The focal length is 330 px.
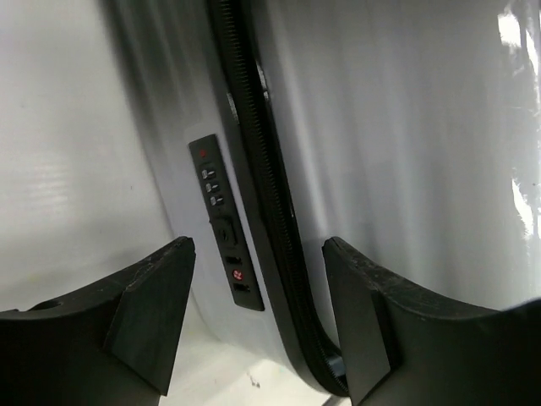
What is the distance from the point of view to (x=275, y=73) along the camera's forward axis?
14.3 cm

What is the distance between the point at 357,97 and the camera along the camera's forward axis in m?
0.14

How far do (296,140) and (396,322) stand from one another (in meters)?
0.10

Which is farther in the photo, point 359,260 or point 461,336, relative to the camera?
point 359,260

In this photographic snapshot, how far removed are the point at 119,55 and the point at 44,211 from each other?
11.1 cm

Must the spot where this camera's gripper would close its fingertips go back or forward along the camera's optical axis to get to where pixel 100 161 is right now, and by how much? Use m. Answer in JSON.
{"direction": "forward", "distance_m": 0.060}

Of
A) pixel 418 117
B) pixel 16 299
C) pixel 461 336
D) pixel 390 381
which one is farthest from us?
pixel 16 299

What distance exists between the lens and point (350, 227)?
0.15 m

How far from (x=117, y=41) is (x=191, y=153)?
0.11m

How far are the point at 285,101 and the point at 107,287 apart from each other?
3.98 inches

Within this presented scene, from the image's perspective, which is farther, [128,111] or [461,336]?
[128,111]

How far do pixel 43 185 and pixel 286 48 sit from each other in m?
0.15

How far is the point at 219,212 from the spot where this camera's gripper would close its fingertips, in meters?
0.03

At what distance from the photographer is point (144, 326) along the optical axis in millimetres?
94

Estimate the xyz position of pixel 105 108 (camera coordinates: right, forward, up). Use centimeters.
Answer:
(-11.0, 21.5, 6.5)

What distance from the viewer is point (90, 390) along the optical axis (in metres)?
0.07

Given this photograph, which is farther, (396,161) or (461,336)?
(396,161)

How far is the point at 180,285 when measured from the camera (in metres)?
0.13

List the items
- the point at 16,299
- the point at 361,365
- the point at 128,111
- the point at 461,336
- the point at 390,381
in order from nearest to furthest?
the point at 461,336 < the point at 390,381 < the point at 361,365 < the point at 16,299 < the point at 128,111

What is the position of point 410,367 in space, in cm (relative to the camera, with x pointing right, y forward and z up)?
(2.7, 6.3, -3.1)

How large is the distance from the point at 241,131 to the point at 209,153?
2.5 cm

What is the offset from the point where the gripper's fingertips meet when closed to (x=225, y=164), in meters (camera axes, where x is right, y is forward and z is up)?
(-0.016, 0.001, 0.036)

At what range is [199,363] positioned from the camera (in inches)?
9.86

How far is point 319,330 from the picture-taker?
0.525 feet

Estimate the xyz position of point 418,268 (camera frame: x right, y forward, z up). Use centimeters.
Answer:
(6.7, 15.1, -2.8)

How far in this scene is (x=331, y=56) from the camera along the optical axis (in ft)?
0.45

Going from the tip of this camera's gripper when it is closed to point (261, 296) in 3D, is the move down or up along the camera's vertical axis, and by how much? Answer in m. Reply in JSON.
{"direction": "down", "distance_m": 0.027}
